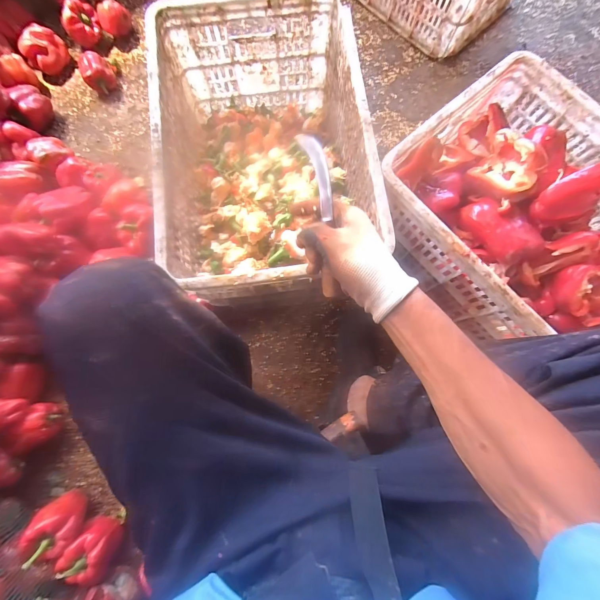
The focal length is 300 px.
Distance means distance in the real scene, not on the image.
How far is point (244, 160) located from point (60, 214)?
0.469 meters

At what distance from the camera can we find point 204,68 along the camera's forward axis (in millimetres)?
644

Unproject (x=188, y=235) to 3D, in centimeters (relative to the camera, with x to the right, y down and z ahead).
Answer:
(-21.1, -12.2, 56.4)

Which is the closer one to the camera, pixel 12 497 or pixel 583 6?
pixel 12 497

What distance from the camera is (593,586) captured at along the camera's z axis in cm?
18.7

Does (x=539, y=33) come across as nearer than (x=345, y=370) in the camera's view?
No

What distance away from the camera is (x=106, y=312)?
252mm

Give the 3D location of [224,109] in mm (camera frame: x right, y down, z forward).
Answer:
(-181, -457, 713)

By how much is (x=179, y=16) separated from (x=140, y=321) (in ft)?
2.008

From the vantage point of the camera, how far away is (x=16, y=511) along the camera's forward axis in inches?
26.30

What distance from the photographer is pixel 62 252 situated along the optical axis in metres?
0.706

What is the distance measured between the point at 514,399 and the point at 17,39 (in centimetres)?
144.6

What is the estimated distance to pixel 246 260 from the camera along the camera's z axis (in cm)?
50.7

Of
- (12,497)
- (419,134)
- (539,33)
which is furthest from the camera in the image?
(539,33)

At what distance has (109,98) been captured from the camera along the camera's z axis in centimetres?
85.8

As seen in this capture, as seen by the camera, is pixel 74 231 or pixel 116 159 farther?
pixel 116 159

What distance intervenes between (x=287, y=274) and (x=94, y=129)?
836 mm

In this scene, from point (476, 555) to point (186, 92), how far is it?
3.105 feet

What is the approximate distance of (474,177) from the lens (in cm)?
50.7

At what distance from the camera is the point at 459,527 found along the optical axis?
33.7 cm

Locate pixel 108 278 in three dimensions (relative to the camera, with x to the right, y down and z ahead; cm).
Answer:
(-17.1, -1.9, 26.6)

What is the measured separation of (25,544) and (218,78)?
1.036m

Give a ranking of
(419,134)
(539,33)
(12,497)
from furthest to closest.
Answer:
1. (539,33)
2. (12,497)
3. (419,134)
